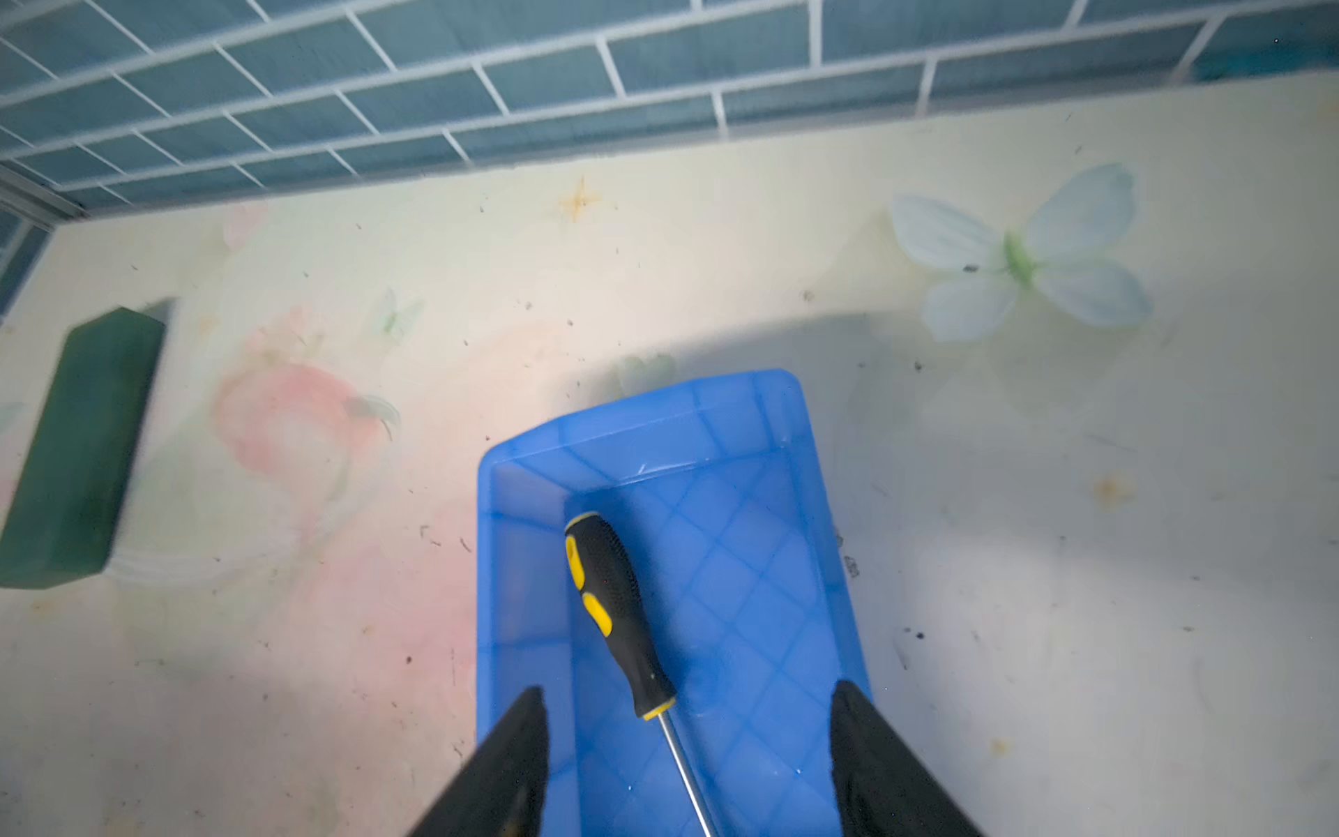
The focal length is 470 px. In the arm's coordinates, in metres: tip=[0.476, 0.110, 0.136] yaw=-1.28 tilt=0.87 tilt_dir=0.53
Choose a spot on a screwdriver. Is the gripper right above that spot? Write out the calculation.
Screwdriver: pixel (615, 602)
Going straight down, the gripper lands at: (750, 665)
Error right in the image ~ -0.052 m
Error up in the image ~ 0.023 m
Image right, in the arm's axes = (cos(yaw), sin(yaw)) = (cos(-1.28), sin(-1.28)) = (0.287, -0.958)
Image up, in the arm's axes = (-sin(yaw), cos(yaw)) = (0.958, 0.287)
Move = error right * image right + error up * image up = -0.052 * (0.287, -0.958) + 0.023 * (0.958, 0.287) = (0.007, 0.056) m
Target = tip + move = (0.476, 0.110) + (0.007, 0.056) = (0.483, 0.166) m
Length of the move = sqrt(0.007**2 + 0.056**2) = 0.056 m
Lined up (within 0.02 m)? 0.056 >= 0.02, so no
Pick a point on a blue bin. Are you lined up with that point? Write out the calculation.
Blue bin: pixel (637, 406)
Going straight down, the gripper lands at: (750, 665)
Error right in the image ~ -0.030 m
Error up in the image ~ 0.089 m
Image right, in the arm's axes = (cos(yaw), sin(yaw)) = (cos(-1.28), sin(-1.28)) = (0.287, -0.958)
Image up, in the arm's axes = (-sin(yaw), cos(yaw)) = (0.958, 0.287)
Move = error right * image right + error up * image up = -0.030 * (0.287, -0.958) + 0.089 * (0.958, 0.287) = (0.077, 0.054) m
Target = tip + move = (0.476, 0.110) + (0.077, 0.054) = (0.553, 0.164) m
Length of the move = sqrt(0.077**2 + 0.054**2) = 0.094 m
Lined up (within 0.02 m)? 0.094 >= 0.02, so no
